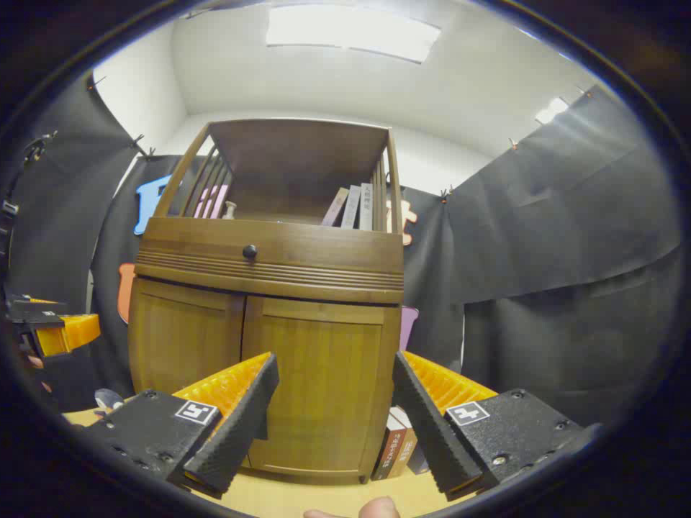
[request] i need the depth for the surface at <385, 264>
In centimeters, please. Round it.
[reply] ~42 cm
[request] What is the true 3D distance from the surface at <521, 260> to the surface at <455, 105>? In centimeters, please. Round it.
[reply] ~184 cm
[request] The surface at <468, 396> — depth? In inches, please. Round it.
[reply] ~3 in
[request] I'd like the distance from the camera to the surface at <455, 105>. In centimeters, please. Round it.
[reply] ~148 cm
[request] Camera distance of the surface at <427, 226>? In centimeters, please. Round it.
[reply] ~125 cm
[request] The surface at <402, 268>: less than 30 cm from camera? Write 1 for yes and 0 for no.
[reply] 0
